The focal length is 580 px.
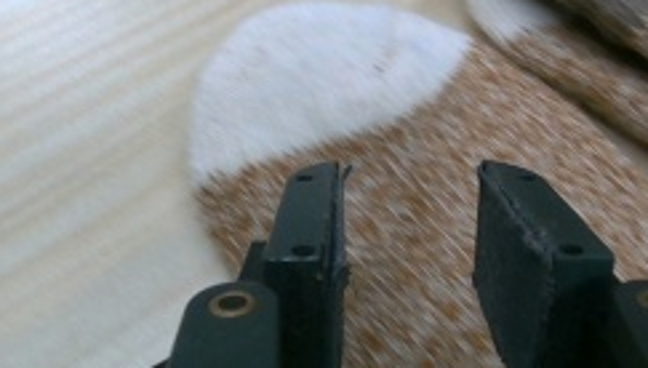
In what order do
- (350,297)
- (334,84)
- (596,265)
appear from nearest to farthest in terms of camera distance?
(596,265) < (350,297) < (334,84)

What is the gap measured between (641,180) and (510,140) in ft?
0.111

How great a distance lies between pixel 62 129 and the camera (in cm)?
15.8

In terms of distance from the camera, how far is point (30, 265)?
0.464 feet

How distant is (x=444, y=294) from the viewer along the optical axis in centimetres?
13.5

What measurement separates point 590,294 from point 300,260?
0.120 ft

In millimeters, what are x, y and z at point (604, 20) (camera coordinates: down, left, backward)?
(-42, -71, -141)

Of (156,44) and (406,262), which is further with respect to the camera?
(156,44)

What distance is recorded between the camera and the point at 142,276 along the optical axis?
0.459 feet

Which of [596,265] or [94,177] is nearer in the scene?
[596,265]

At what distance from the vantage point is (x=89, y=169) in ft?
0.500

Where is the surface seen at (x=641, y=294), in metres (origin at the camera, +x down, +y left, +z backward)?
(0.013, -0.038, -0.067)

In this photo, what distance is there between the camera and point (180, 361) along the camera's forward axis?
2.38 inches

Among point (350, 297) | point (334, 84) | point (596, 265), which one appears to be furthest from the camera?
point (334, 84)

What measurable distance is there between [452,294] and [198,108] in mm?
82

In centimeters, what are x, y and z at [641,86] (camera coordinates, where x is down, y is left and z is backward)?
(-2.5, -8.2, -14.3)

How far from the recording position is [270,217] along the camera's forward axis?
0.442 feet

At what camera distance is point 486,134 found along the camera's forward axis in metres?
0.147

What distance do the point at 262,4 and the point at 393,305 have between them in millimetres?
99

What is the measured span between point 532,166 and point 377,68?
4.9 centimetres

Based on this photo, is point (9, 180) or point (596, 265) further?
point (9, 180)

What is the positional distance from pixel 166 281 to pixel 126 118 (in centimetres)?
4.8

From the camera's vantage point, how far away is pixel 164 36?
17.1 centimetres
